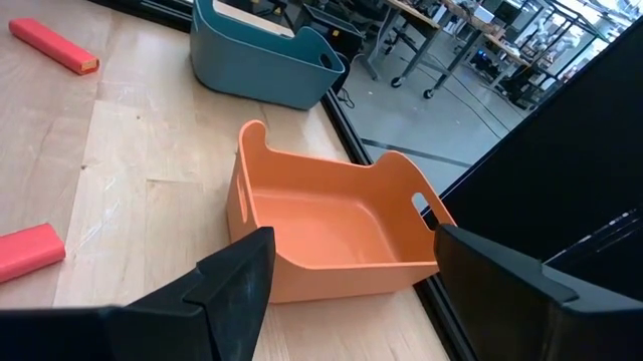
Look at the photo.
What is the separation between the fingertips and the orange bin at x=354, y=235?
About 24.5 cm.
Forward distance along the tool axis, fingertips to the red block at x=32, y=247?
About 6.9 cm.
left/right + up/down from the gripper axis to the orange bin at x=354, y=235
Right 2.2 cm and down 12.1 cm.
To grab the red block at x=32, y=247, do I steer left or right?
Left.
